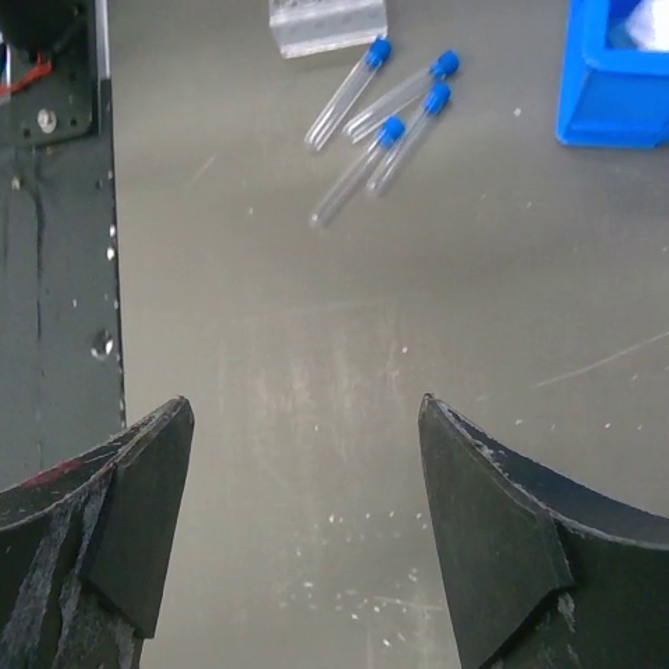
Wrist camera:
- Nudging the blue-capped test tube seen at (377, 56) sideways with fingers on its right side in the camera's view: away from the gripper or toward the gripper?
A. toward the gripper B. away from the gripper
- A.
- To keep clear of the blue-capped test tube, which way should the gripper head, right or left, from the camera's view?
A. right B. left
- B.
